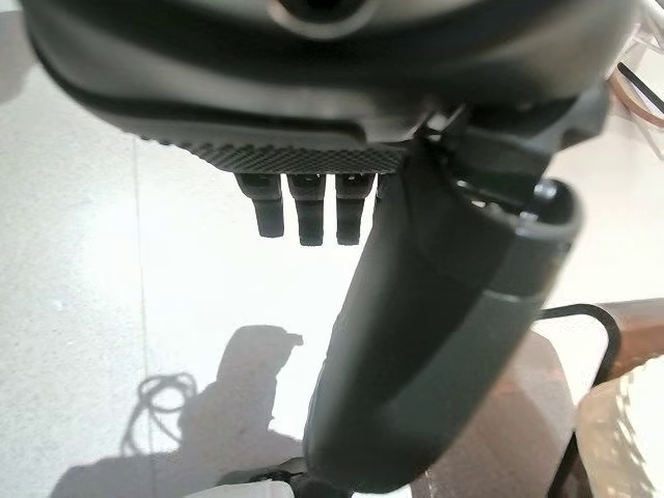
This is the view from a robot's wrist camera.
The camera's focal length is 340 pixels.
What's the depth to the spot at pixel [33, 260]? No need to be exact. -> ~51 centimetres
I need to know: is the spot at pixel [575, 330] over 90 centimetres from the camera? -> no
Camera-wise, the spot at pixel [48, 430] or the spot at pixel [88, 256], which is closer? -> the spot at pixel [48, 430]
